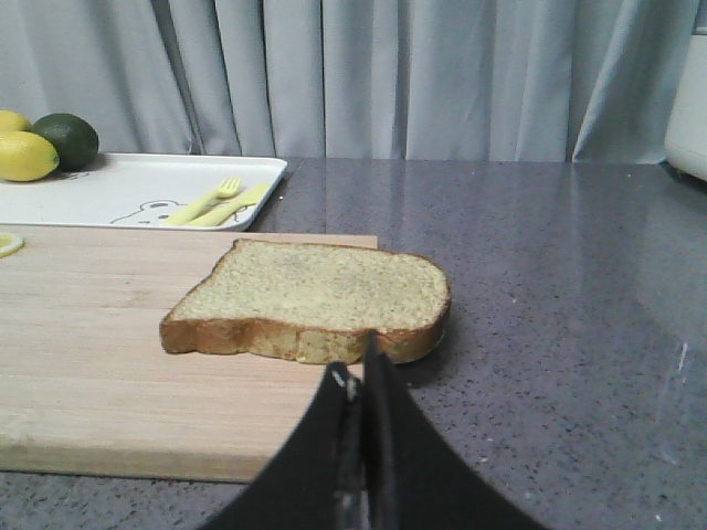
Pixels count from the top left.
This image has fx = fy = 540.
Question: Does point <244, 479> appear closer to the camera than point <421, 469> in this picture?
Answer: Nope

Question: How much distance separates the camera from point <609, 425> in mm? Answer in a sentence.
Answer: By my estimate, point <609, 425> is 252mm from the camera.

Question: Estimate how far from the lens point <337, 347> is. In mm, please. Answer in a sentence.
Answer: From where the picture was taken, point <337, 347> is about 263mm away.

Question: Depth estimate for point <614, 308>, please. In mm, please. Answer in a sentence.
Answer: Seen from the camera, point <614, 308> lies at a depth of 358mm.

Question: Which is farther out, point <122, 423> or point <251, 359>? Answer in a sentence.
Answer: Comparing how far point <122, 423> and point <251, 359> are from the camera, the farther is point <251, 359>.

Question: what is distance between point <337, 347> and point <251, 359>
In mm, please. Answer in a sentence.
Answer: distance from point <337, 347> to point <251, 359> is roughly 45mm

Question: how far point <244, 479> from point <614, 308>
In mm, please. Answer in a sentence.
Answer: As the crow flies, point <244, 479> to point <614, 308> is 263mm.

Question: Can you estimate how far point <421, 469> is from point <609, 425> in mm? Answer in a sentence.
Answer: distance from point <609, 425> to point <421, 469> is roughly 216mm

